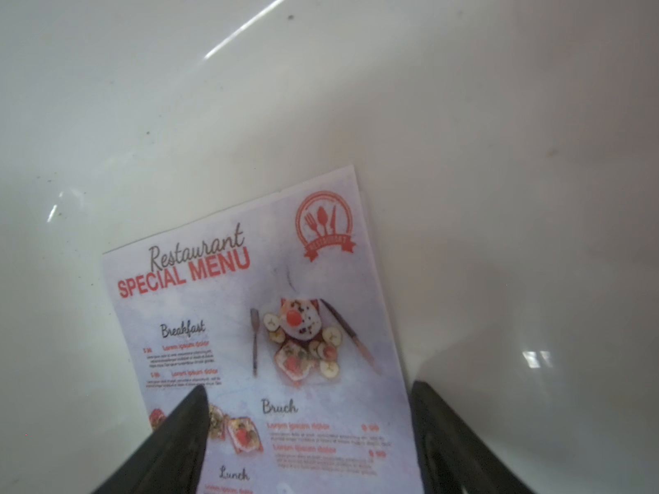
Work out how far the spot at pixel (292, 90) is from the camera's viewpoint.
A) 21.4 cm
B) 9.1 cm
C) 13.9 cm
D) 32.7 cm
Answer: B
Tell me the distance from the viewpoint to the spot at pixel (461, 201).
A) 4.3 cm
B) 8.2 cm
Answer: B
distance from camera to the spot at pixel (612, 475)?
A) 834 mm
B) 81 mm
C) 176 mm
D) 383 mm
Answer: B
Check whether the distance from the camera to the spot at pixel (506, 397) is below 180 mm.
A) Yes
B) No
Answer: A
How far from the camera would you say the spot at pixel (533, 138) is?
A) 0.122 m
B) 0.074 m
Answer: B
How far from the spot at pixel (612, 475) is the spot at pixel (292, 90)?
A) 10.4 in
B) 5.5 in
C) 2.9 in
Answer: B
